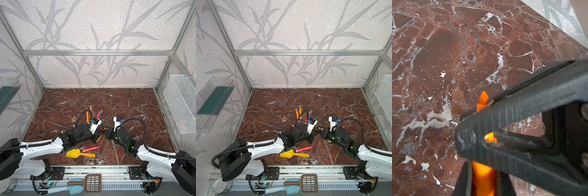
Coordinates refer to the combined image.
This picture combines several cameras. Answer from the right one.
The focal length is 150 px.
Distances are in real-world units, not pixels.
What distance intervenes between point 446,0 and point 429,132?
333 millimetres

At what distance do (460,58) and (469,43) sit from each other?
0.051 meters

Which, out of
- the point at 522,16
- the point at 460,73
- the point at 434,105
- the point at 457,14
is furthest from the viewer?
the point at 522,16

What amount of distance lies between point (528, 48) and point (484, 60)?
141 millimetres

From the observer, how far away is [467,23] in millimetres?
369

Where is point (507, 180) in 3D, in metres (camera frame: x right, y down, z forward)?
(0.008, 0.035, 0.076)

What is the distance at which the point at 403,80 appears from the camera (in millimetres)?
252

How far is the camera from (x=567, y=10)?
519 mm

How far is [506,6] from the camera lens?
1.522 feet

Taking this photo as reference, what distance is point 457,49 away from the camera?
0.320 m

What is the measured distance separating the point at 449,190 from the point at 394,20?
0.317 meters

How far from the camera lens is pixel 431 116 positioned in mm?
241

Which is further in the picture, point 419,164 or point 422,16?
point 422,16

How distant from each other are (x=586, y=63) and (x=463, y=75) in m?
0.245

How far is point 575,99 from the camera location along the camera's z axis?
68 millimetres

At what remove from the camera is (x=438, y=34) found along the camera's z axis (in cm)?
32.2

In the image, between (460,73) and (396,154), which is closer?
(396,154)

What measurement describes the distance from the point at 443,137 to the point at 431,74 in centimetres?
11.0

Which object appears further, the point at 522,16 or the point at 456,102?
the point at 522,16

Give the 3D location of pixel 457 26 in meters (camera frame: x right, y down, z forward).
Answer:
(-0.078, -0.160, 0.354)

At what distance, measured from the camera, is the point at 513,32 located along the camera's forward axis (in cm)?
40.7

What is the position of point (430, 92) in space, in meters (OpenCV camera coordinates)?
(-0.101, -0.010, 0.258)

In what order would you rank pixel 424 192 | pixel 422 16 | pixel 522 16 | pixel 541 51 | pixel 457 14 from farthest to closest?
1. pixel 522 16
2. pixel 541 51
3. pixel 457 14
4. pixel 422 16
5. pixel 424 192
